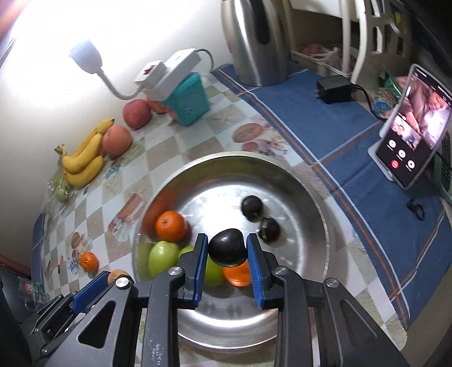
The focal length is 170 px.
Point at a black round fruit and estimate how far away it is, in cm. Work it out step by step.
Position in the image: (226, 250)
Endpoints: (222, 230), (230, 267)
Size in the image = √((230 - 222)² + (267 - 230)²) = 38 px
Real size ≈ 2.7 cm
Depth = focal length × real size / size in the image = 170 × 2.7 / 38 = 12.1 cm
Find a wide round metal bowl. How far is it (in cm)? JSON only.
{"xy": [316, 226], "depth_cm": 16.0}
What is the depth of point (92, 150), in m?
0.318
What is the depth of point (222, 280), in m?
0.167
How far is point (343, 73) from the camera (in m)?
0.274
